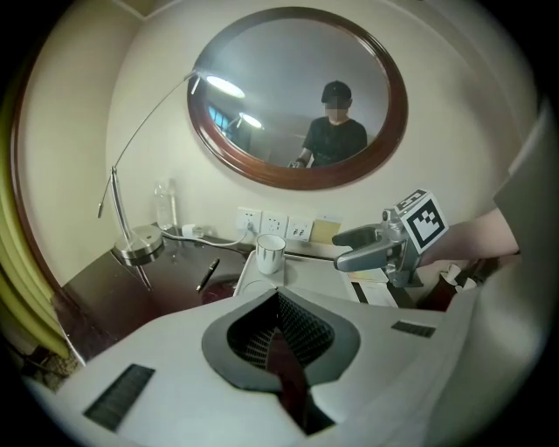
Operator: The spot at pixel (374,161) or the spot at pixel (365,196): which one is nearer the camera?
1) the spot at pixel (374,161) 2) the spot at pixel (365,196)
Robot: 1
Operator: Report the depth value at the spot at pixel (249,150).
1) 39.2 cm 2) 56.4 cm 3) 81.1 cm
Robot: 1
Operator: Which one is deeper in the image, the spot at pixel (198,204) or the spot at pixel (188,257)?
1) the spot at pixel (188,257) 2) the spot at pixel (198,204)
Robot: 2
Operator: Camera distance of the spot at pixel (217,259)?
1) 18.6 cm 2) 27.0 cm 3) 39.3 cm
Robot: 3
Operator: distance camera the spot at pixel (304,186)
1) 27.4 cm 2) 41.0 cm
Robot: 2
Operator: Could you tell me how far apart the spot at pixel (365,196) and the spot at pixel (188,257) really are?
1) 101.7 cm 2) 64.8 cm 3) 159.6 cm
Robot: 2
